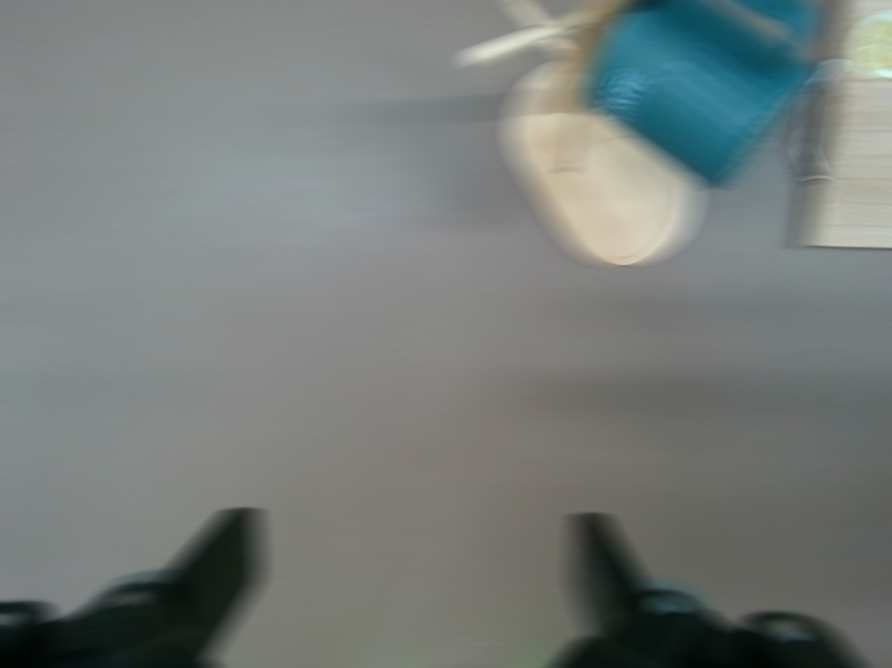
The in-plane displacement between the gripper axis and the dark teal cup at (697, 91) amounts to 143 millimeters to the right and 184 millimeters up.
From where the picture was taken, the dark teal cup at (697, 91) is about 287 millimeters away.
